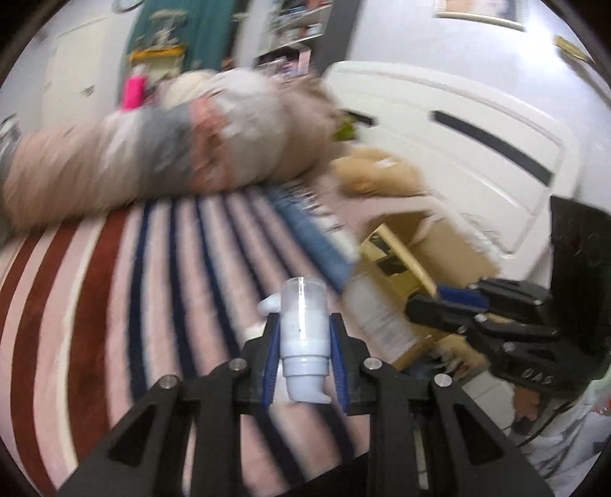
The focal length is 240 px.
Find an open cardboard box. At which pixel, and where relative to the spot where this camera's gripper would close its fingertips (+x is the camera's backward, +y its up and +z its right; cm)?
[439,244], offset (-22.2, 5.9, 23.0)

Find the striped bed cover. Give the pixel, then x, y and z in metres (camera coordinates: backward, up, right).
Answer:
(152,275), at (-0.340, -0.028, -0.261)

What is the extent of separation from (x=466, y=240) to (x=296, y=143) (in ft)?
1.66

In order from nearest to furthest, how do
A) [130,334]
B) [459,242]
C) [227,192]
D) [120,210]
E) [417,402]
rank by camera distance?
[417,402]
[130,334]
[459,242]
[120,210]
[227,192]

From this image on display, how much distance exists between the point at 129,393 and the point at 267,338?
0.25 meters

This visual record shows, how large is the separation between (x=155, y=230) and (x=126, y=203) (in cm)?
16.5

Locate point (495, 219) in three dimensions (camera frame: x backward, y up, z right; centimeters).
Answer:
(-56.4, 12.6, 61.9)

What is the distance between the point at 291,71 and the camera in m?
1.55

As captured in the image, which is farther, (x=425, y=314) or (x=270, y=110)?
(x=270, y=110)

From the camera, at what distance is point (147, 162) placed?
0.42m

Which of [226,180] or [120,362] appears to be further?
[226,180]

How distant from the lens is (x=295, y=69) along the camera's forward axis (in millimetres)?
1507

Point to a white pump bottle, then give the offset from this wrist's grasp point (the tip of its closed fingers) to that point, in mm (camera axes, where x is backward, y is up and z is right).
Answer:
(304, 336), offset (31, 0, 0)

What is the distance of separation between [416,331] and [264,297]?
0.23 m

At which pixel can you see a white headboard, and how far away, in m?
(458, 145), 0.635 m

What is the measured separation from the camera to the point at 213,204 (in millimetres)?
566

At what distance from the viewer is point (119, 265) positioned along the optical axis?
1.084ft

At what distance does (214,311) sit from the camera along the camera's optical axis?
0.32 m

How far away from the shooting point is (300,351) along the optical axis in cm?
9.6

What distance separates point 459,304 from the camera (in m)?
0.13

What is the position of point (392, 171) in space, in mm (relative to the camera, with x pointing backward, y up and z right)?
(-614, 253, 256)
